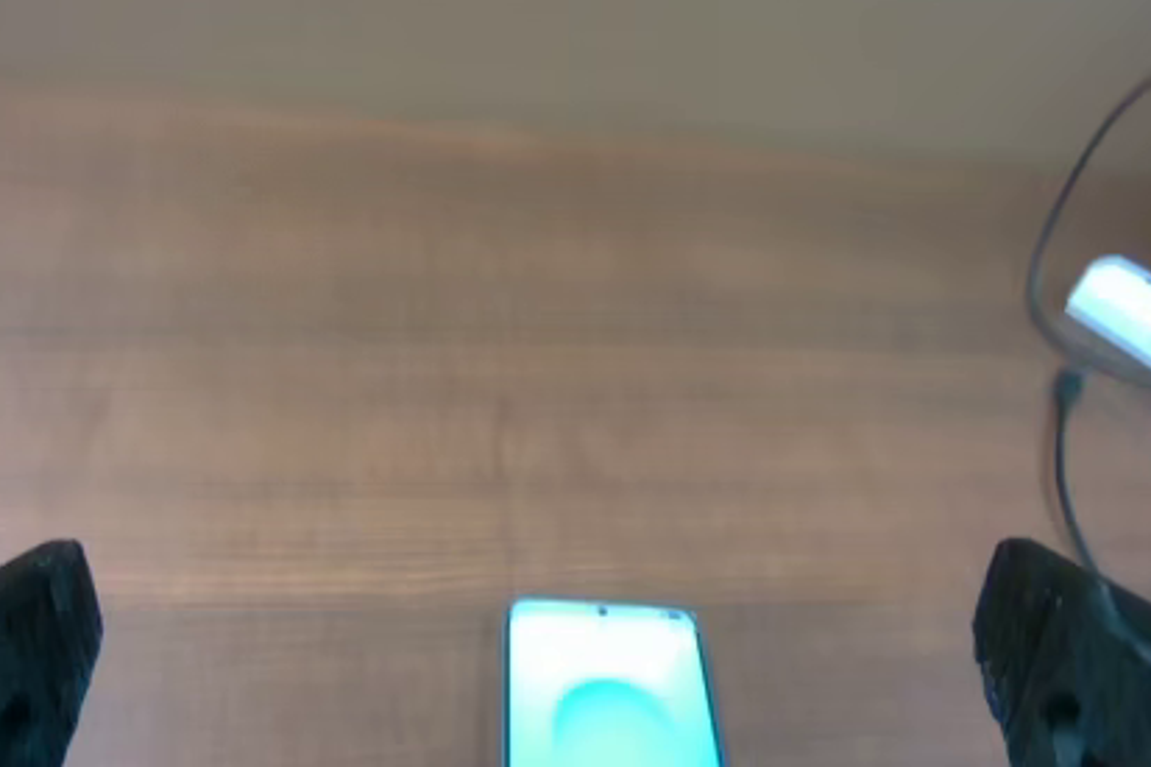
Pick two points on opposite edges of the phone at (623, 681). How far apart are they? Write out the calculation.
True size ≈ 6.6 cm
Endpoints: (508, 681), (706, 681)
Apparent size = 706 − 508 = 198 px
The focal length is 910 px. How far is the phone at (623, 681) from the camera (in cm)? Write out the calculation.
Depth = focal length × true size ÷ apparent size = 910 × 6.6 ÷ 198 = 30.3 cm
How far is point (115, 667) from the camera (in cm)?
28.1
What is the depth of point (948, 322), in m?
0.526
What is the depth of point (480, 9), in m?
0.594
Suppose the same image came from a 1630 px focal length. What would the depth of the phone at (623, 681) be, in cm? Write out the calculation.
Depth = focal length × true size ÷ apparent size = 1630 × 6.6 ÷ 198 = 54.3 cm
